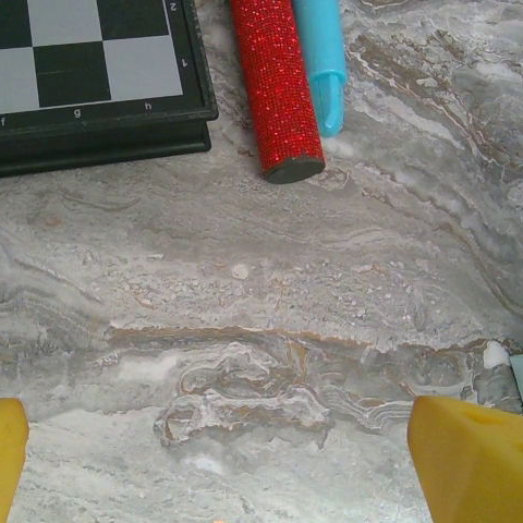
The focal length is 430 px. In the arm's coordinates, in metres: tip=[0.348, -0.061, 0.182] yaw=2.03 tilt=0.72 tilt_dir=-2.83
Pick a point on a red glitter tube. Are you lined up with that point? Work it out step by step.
Red glitter tube: at (283, 114)
Going straight down, the gripper lands at: (182, 394)
Error right in the picture: about 0.058 m
Error up in the picture: about 0.165 m
Picture right, in the arm's axes = (cos(yaw), sin(yaw)) = (cos(2.03), sin(2.03)) = (-0.443, 0.896)
Picture up, in the arm's axes = (-sin(yaw), cos(yaw)) = (-0.896, -0.443)
Move = error right * picture right + error up * picture up = 0.058 * (-0.443, 0.896) + 0.165 * (-0.896, -0.443) = (-0.174, -0.021) m
New position = tip + move = (0.348, -0.061) + (-0.174, -0.021) = (0.174, -0.082) m
Distance to move = sqrt((-0.174)^2 + (-0.021)^2) = 0.175 m
Lined up (within 0.02 m)? 0.175 >= 0.02, so no
